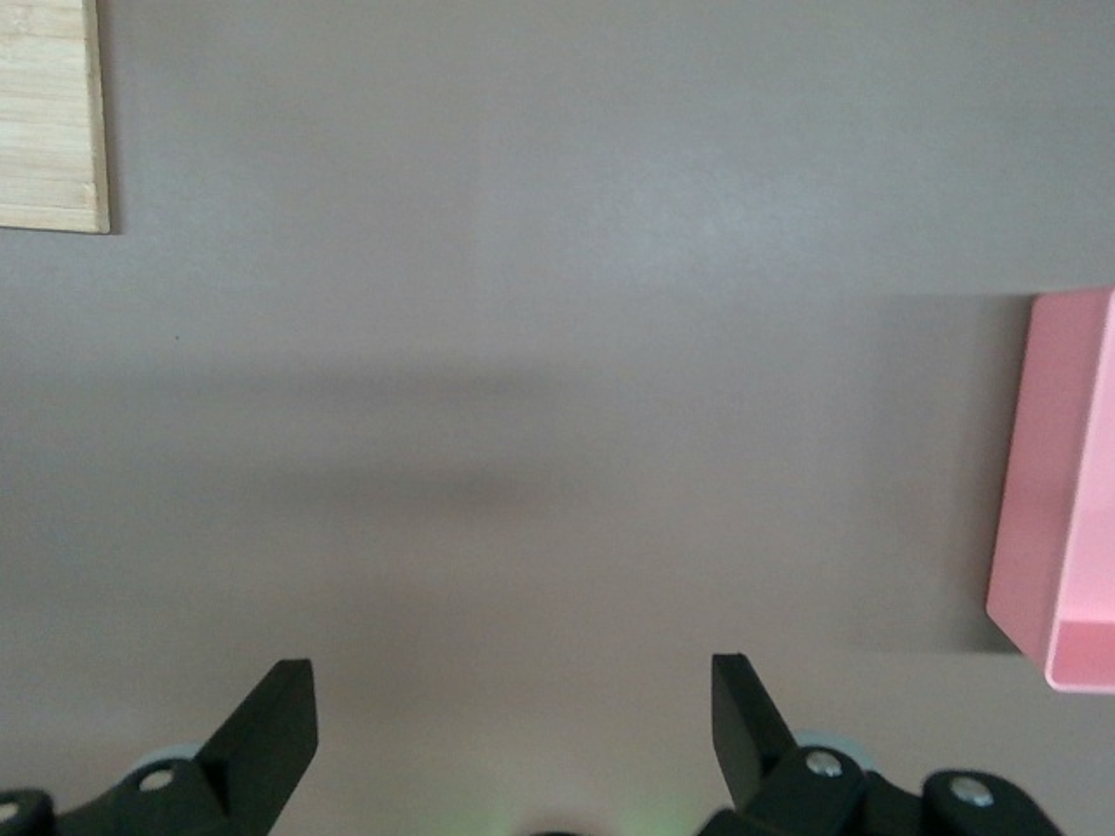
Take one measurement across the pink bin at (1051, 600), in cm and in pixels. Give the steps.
Real size: about 31.7 cm
Edges: (1051, 295), (1051, 685)
Size in the image = 685 - 295 = 390 px
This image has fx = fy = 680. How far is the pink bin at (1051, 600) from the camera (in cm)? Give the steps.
Distance = focal length * real size / size in the image = 680 * 31.7 / 390 = 55.3 cm
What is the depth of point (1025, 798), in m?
0.09
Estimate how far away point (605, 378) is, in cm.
60.1
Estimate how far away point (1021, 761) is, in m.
0.66
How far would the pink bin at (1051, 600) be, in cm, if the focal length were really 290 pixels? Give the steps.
Distance = focal length * real size / size in the image = 290 * 31.7 / 390 = 23.6 cm
